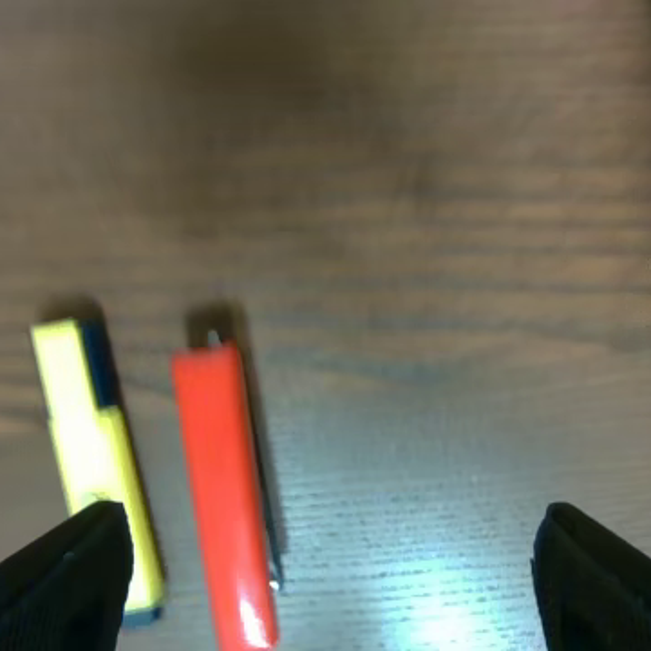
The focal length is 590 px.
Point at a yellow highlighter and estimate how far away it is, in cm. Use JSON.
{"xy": [73, 349], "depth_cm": 20.6}
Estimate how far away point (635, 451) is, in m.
0.23
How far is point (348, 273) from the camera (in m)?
0.22
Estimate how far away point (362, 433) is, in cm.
22.8
